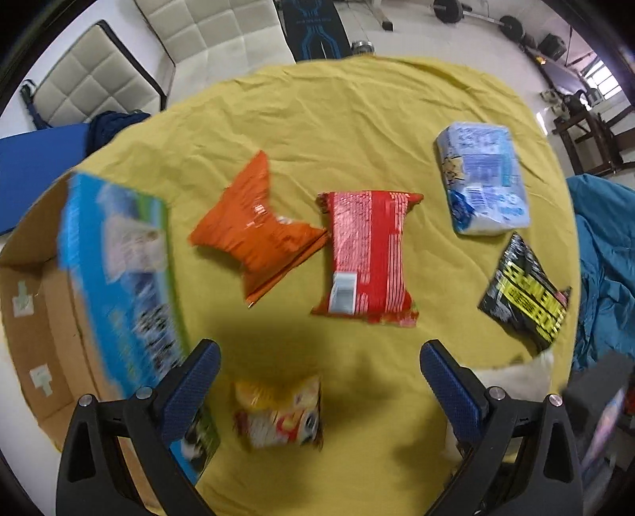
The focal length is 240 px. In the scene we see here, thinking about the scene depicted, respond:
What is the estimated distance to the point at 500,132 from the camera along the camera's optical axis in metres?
0.140

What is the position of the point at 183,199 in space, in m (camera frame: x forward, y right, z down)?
(0.184, -0.119, -0.062)

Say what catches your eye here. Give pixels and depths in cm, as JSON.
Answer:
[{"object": "cardboard milk box", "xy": [115, 261], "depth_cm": 10.5}, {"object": "blue-white tissue pack", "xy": [482, 178], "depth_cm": 15.4}, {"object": "orange bag", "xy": [254, 234], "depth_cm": 14.9}, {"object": "red packet", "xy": [366, 254], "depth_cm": 16.0}, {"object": "small panda snack packet", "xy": [277, 413], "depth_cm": 15.2}]

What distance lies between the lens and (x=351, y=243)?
160mm

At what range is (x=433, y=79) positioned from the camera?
0.573 feet

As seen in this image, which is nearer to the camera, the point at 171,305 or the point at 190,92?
the point at 171,305

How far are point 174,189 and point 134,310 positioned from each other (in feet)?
0.384

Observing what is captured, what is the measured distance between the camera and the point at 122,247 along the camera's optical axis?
0.112 metres

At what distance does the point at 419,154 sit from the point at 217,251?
0.187m

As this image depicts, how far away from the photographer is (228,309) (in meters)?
0.187

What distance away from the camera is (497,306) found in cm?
17.3

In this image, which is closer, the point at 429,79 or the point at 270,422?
the point at 270,422

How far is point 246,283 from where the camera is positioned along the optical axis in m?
0.184

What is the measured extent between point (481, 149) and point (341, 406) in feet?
0.798

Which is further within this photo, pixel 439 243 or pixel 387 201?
pixel 439 243

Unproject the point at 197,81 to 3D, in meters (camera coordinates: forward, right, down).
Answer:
(0.492, -0.358, -0.558)

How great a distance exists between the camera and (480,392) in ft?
0.211

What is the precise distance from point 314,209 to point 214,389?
0.178 meters
